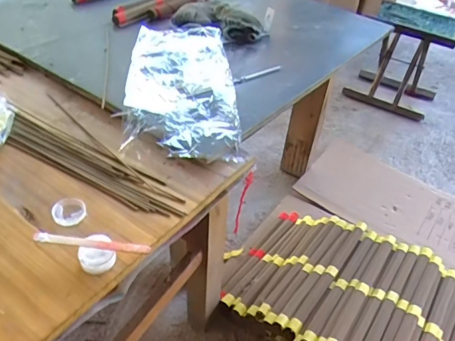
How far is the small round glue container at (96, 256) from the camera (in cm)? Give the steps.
Opposite edges: (96, 234), (96, 274)
Real span ≈ 4.3 cm
Span in pixels = 274 − 234 = 40 px
Focal length ≈ 420 px
Depth = focal length × real span / span in pixels = 420 × 4.3 / 40 = 45.1 cm
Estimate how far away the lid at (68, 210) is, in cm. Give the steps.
Opposite edges: (50, 212), (86, 212)
Real span ≈ 4.3 cm
Span in pixels = 86 − 50 = 36 px
Depth = focal length × real span / span in pixels = 420 × 4.3 / 36 = 50.2 cm
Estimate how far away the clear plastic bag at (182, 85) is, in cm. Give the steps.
Opposite edges: (182, 28), (182, 157)
Real span ≈ 22.2 cm
Span in pixels = 157 − 28 = 129 px
Depth = focal length × real span / span in pixels = 420 × 22.2 / 129 = 72.3 cm
